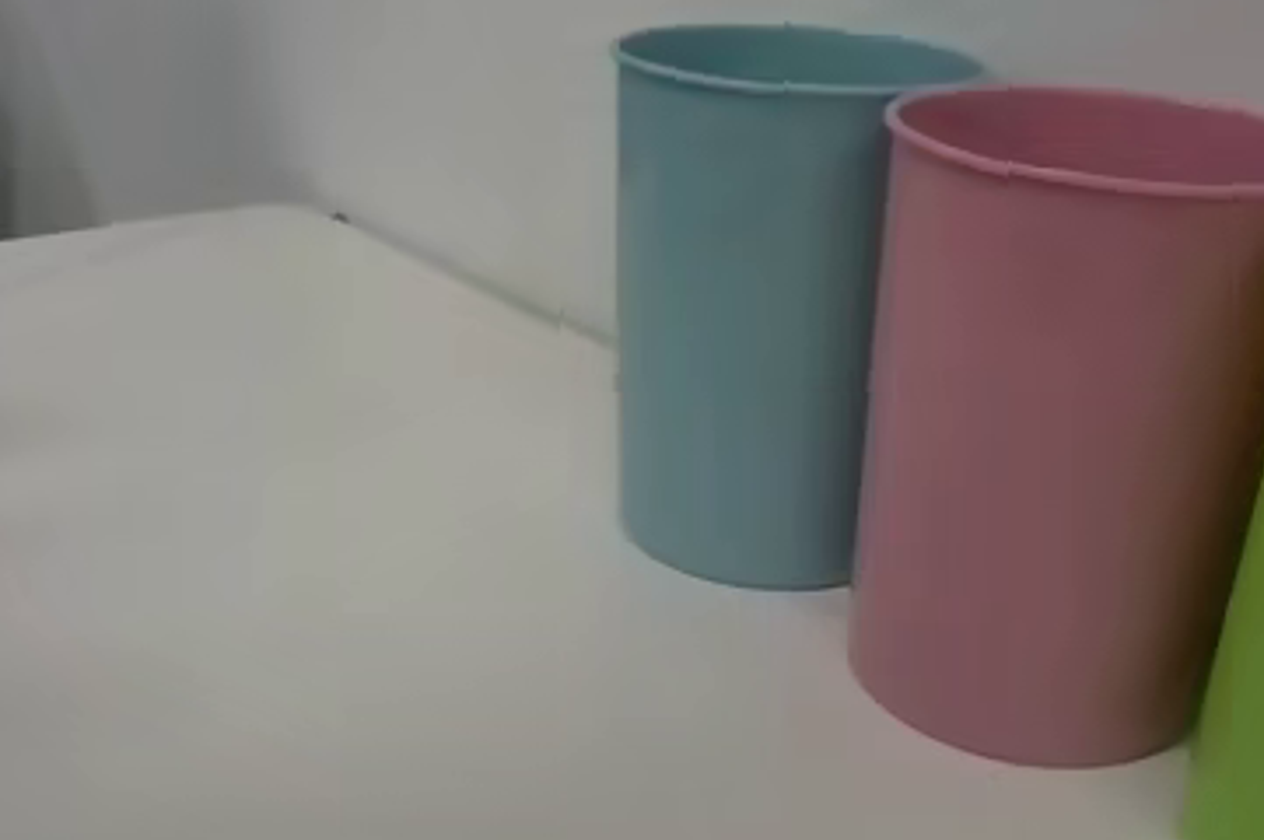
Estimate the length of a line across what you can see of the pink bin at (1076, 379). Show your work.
True size ~ 26.5 cm
Edge pixels: (1075, 766), (1127, 96)
Size in the image = sqrt((1127 - 1075)**2 + (766 - 96)**2) = 672 px
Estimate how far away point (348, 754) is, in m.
0.51
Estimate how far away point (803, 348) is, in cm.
56.9
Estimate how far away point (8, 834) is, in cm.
46.3
